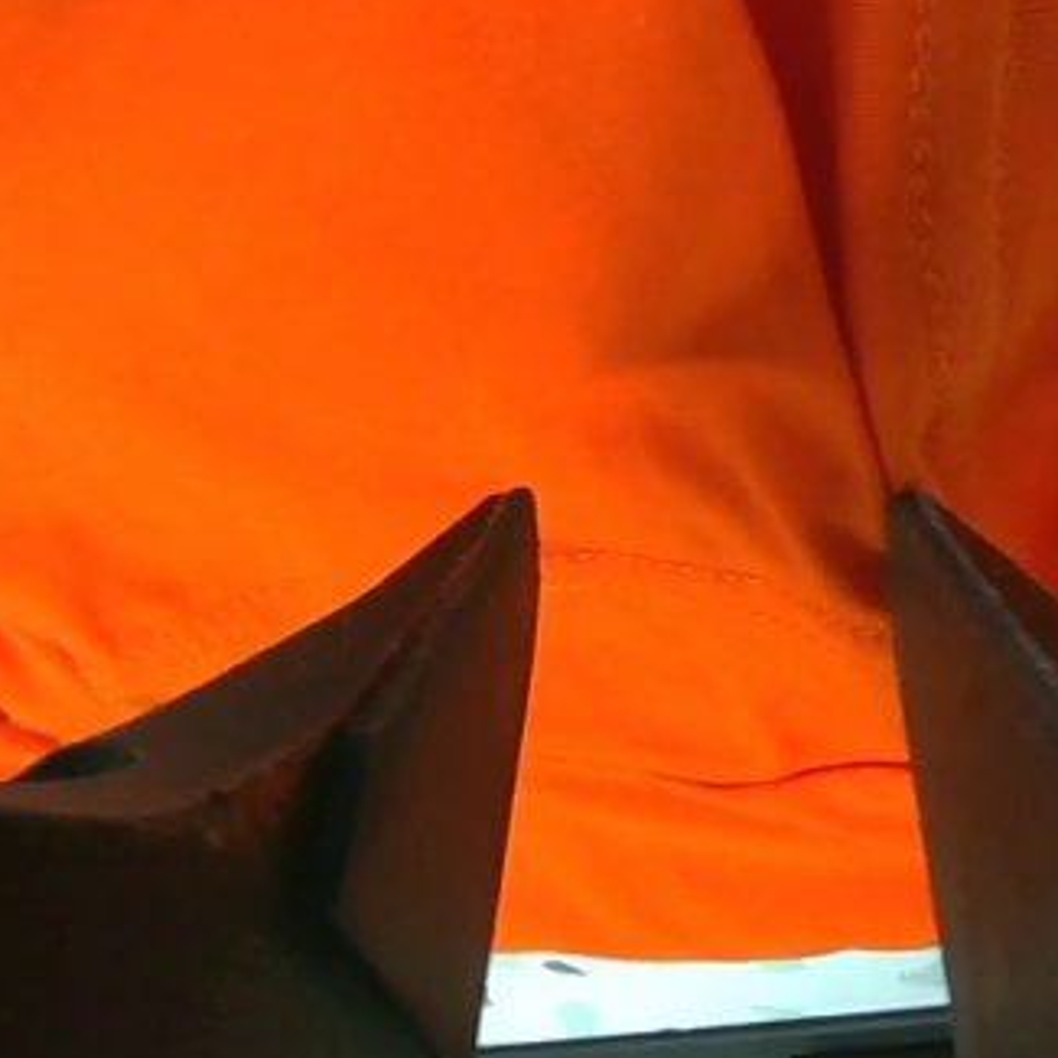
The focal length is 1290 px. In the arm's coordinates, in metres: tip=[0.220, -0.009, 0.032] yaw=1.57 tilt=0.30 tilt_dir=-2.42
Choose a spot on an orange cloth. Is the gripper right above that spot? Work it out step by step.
Orange cloth: at (310, 60)
Where the gripper would land: (732, 456)
Gap right in the picture ≈ -0.047 m
Gap up in the picture ≈ 0.047 m
Picture right, in the arm's axes = (cos(yaw), sin(yaw)) = (cos(1.57), sin(1.57)) = (0.001, 1.000)
Picture up, in the arm's axes = (-sin(yaw), cos(yaw)) = (-1.000, 0.001)
Move = gap right · picture right + gap up · picture up = -0.047 · (0.001, 1.000) + 0.047 · (-1.000, 0.001) = (-0.047, -0.047) m
New position = tip + move = (0.220, -0.009) + (-0.047, -0.047) = (0.173, -0.056) m
Distance to move = √((-0.047)² + (-0.047)²) = 0.066 m
Lined up (within 0.02 m)? 0.066 ≥ 0.02, so no
